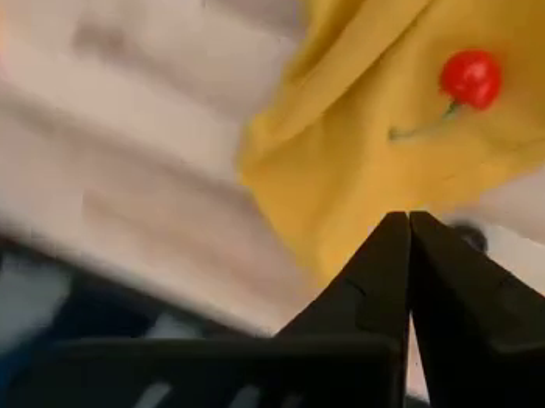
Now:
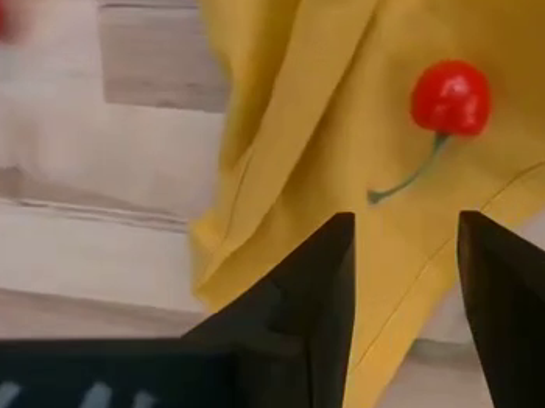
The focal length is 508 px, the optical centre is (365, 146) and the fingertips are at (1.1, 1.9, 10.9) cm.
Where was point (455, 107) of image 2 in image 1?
[472, 86]
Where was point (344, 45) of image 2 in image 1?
[402, 19]
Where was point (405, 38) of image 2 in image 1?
[449, 24]
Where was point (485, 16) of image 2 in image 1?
[514, 25]
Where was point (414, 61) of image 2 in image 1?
[451, 45]
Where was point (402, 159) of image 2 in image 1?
[422, 113]
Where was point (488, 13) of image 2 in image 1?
[517, 23]
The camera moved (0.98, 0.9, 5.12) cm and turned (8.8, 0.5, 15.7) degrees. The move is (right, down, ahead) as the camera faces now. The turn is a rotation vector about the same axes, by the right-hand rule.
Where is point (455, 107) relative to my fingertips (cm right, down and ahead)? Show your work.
Same point in image 1: (472, 86)
Lens distortion: small
Corrected for the turn = (472, 86) rotated by (-8.8, -0.5, -15.7) degrees = (457, 138)
Parallax in y = 138 - 107 = 31 px
Pixels from centre = 138 - 146 = -8 px
Depth = (focal length * move down - pixels from centre * move ahead) / parallax = (508 * 0.9 - (-8) * 5.12) / 31 = (457.2 - (-40.96)) / 31 = 498.16 / 31 = 16.1 cm
Right of the camera = (x - centre x) * depth / focal length = (455 - 365) * 16.1 / 508 = 2.9 cm
Down from the camera = (y - centre y) * depth / focal length = (107 - 146) * 16.1 / 508 = -1.2 cm
From the fingertips = (right, down, depth) - fingertips = (2.9, -1.2, 16.1) - (1.1, 1.9, 10.9) = (1.8, -3.1, 5.2) cm
Would the fingertips close on that exact spot? no
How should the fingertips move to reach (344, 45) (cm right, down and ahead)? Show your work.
Same point in image 1: (402, 19)
Lens distortion: small
Corrected for the turn = (402, 19) rotated by (-8.8, -0.5, -15.7) degrees = (372, 94)
Parallax in y = 94 - 45 = 49 px
Pixels from centre = 94 - 146 = -52 px
Depth = (focal length * move down - pixels from centre * move ahead) / parallax = (508 * 0.9 - (-52) * 5.12) / 49 = (457.2 - (-266.24)) / 49 = 723.44 / 49 = 14.8 cm
Right of the camera = (x - centre x) * depth / focal length = (344 - 365) * 14.8 / 508 = -0.6 cm
Down from the camera = (y - centre y) * depth / focal length = (45 - 146) * 14.8 / 508 = -2.9 cm
From the fingertips = (right, down, depth) - fingertips = (-0.6, -2.9, 14.8) - (1.1, 1.9, 10.9) = (-1.7, -4.8, 3.9) cm
Would the fingertips close on that exact spot? no
